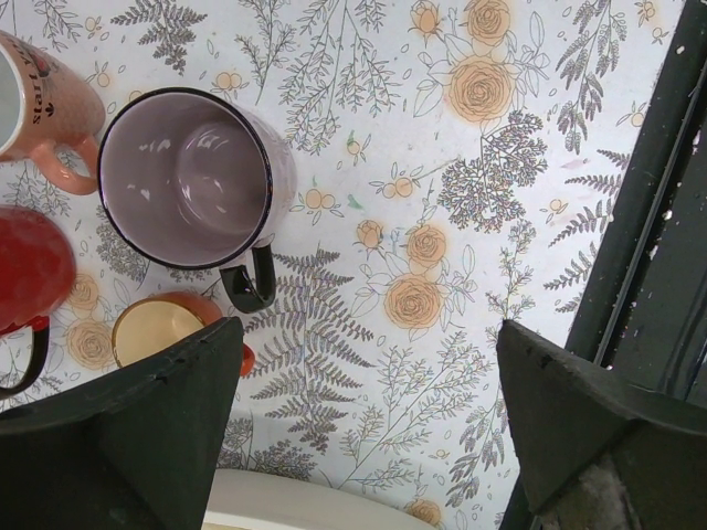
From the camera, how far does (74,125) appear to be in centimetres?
28.2

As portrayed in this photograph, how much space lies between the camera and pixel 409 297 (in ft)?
1.089

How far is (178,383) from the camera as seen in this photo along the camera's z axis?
0.334 feet

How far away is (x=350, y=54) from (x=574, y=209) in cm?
17.8

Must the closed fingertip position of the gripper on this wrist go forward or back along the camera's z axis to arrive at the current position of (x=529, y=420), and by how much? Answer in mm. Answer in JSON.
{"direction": "back", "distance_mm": 35}

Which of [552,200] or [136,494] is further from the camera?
[552,200]

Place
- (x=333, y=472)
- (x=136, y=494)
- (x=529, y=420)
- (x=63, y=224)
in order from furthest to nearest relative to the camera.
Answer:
(x=333, y=472) > (x=63, y=224) > (x=529, y=420) > (x=136, y=494)

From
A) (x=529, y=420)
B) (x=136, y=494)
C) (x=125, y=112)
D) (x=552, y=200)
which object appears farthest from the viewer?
(x=552, y=200)

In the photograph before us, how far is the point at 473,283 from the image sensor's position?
1.072ft

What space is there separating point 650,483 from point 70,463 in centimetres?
8.1

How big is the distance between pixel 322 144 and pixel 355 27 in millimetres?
75

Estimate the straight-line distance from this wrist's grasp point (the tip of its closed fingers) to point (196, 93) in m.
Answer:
0.152

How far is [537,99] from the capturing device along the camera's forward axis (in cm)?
29.9

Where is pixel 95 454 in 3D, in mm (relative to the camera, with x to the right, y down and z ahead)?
(-39, 29, 73)

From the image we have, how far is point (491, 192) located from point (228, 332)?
0.229 metres

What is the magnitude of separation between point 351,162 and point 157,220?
0.125 meters

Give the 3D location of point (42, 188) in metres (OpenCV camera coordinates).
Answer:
(-0.214, -0.053, 0.334)

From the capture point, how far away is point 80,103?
285 millimetres

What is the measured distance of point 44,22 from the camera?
31.1 centimetres

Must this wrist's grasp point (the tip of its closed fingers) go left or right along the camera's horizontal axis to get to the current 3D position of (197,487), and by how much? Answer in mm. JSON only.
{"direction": "left", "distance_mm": 41}

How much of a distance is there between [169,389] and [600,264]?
0.306 m

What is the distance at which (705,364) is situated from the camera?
1.063 ft

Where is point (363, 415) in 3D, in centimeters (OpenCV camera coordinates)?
(0.8, 11.3, 35.3)

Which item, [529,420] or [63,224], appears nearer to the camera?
[529,420]

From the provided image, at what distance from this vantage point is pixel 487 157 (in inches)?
12.16

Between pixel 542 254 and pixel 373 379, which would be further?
pixel 373 379

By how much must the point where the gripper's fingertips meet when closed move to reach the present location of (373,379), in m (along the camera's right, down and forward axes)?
(0.011, 0.063, 0.197)
